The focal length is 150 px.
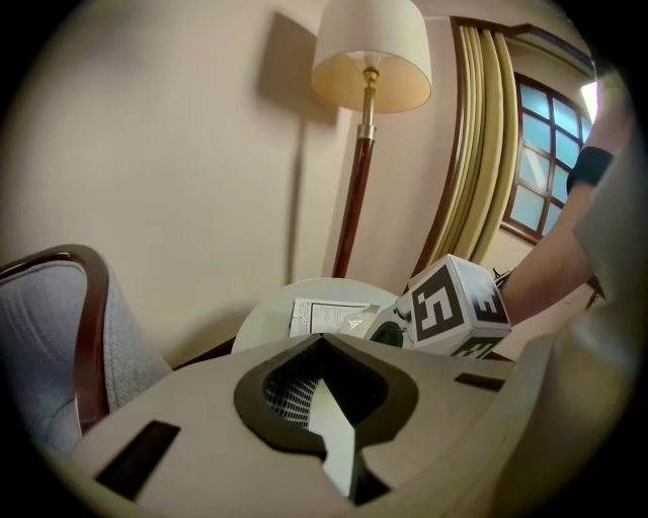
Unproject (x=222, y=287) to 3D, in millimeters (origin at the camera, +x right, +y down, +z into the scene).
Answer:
(-390, 128, 545)

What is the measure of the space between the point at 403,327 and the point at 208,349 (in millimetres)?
839

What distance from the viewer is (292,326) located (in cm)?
27.5

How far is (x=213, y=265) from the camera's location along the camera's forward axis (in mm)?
483

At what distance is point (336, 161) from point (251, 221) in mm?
592

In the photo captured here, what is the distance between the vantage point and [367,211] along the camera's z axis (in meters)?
0.836

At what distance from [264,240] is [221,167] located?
0.333m

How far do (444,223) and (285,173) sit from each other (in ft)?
2.542

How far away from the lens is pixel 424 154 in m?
0.567

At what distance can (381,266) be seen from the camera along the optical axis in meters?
0.869

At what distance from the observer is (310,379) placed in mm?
89

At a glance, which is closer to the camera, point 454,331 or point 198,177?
point 454,331

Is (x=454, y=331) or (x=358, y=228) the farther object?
(x=358, y=228)

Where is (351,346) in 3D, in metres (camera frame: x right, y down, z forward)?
(0.019, 0.055, 0.083)

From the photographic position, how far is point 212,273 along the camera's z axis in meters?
0.490

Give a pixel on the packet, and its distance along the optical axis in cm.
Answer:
(324, 316), 31.4 cm

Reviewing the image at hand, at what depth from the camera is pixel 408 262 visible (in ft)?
2.502
